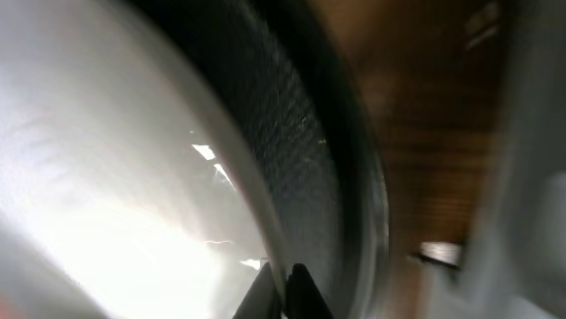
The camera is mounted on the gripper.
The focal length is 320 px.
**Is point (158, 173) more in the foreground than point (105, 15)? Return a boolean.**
false

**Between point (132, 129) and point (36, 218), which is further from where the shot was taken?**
point (36, 218)

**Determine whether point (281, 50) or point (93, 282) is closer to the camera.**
point (281, 50)

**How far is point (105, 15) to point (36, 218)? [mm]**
105 mm

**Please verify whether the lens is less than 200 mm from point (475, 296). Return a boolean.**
true

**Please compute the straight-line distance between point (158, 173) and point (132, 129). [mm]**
21 mm

